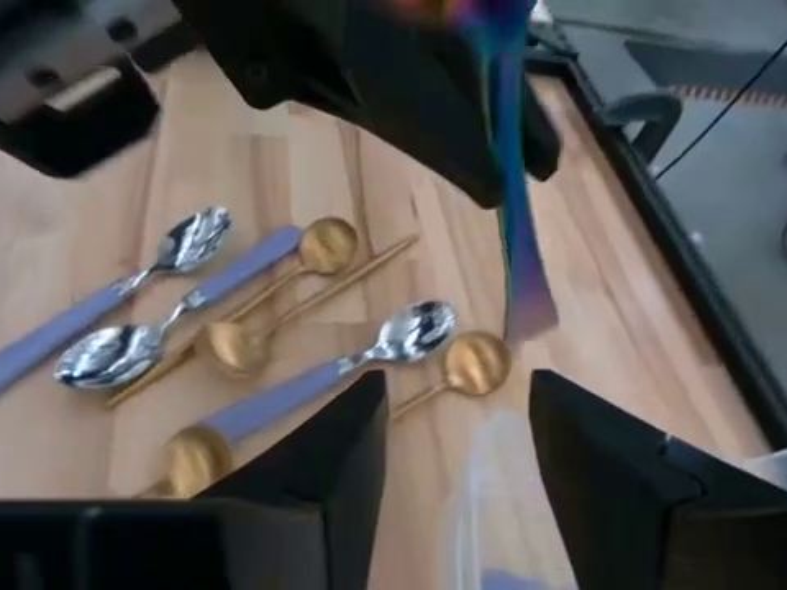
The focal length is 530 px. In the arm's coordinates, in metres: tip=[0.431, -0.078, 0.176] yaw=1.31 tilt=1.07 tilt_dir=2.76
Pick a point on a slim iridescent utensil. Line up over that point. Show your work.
Slim iridescent utensil: pixel (512, 179)
Spot straight below the gripper: (353, 582)
Gap right in the image: about -0.002 m
Gap up in the image: about 0.021 m
Image right, in the arm's axes = (cos(yaw), sin(yaw)) = (cos(1.31), sin(1.31)) = (0.258, 0.966)
Image up, in the arm's axes = (-sin(yaw), cos(yaw)) = (-0.966, 0.258)
Move = gap right * image right + gap up * image up = -0.002 * (0.258, 0.966) + 0.021 * (-0.966, 0.258) = (-0.021, 0.003) m
Goal = tip + move = (0.431, -0.078) + (-0.021, 0.003) = (0.410, -0.075) m
Length of the move = sqrt((-0.021)^2 + 0.003^2) = 0.021 m
Lined up to begin with (within 0.02 m)? 0.021 >= 0.02, so no
